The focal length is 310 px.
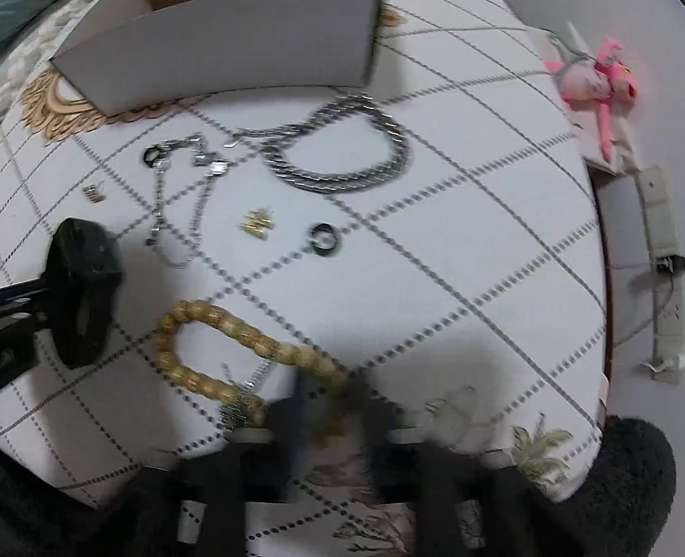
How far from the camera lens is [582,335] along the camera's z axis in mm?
127

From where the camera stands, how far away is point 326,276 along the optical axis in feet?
0.411

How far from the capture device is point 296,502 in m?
0.107

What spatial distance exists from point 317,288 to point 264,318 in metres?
0.025

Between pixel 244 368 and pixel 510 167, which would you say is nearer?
pixel 244 368

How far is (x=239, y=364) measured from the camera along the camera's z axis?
11.7 centimetres

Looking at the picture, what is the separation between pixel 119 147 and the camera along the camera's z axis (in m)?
0.132

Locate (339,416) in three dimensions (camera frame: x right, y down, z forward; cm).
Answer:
(-0.1, 5.5, 11.5)

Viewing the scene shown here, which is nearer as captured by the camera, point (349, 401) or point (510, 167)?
point (349, 401)

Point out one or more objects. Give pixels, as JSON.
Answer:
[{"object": "power strip", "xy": [659, 218]}, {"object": "wooden bead bracelet", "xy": [212, 322]}, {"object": "thick silver chain", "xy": [341, 149]}, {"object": "pink plush toy", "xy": [595, 80]}]

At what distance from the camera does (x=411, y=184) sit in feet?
0.440

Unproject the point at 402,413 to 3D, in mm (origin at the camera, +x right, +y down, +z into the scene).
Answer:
(26, 56, 118)

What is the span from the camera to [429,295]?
0.414ft

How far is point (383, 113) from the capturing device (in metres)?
0.141

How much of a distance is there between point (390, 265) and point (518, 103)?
144mm

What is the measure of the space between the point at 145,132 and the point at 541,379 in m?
0.248

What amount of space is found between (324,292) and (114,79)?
0.618ft
